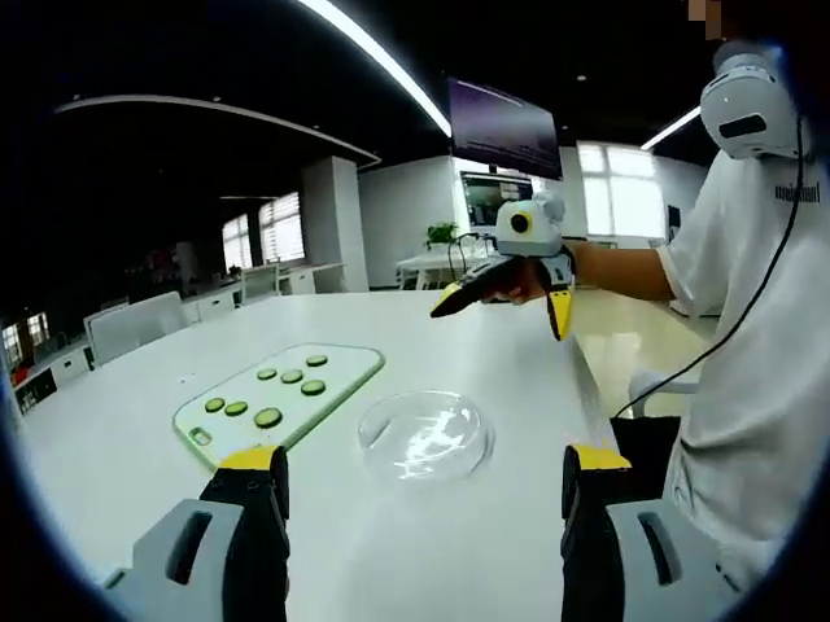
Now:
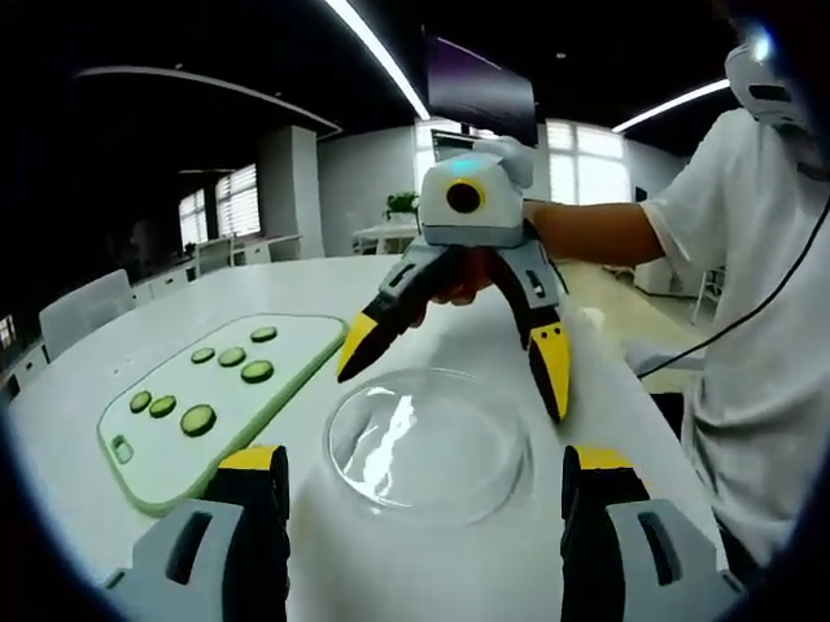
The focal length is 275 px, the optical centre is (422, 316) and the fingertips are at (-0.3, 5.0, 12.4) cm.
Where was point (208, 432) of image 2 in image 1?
[276, 425]
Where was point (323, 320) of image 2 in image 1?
[366, 351]
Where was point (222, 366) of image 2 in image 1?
[284, 382]
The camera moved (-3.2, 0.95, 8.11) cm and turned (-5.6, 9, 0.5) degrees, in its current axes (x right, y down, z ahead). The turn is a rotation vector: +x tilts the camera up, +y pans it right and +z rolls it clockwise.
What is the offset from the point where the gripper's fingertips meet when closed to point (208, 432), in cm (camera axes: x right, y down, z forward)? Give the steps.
In image 1: (276, 425)
Lens distortion: too large to triangulate
Depth by eye ≈ 13.0 cm
Right of the camera ≈ -14.5 cm
Down from the camera ≈ 7.8 cm
From the fingertips = (right, down, depth) - fingertips = (-14.5, 7.8, 13.0) - (-0.3, 5.0, 12.4) = (-14.2, 2.8, 0.6) cm
Between the fingers? no
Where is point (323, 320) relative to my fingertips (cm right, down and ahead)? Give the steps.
In image 1: (366, 351)
Lens distortion: small
Without the rotation = (366, 351) rotated by (5.6, -9, -0.5) degrees = (320, 326)
Disparity in y = 326 - 320 = 6 px, too small to triangulate
Depth by eye ≈ 30.9 cm
Right of the camera ≈ -11.7 cm
Down from the camera ≈ 0.6 cm
From the fingertips = (right, down, depth) - fingertips = (-11.7, 0.6, 30.9) - (-0.3, 5.0, 12.4) = (-11.4, -4.4, 18.5) cm
Between the fingers? no
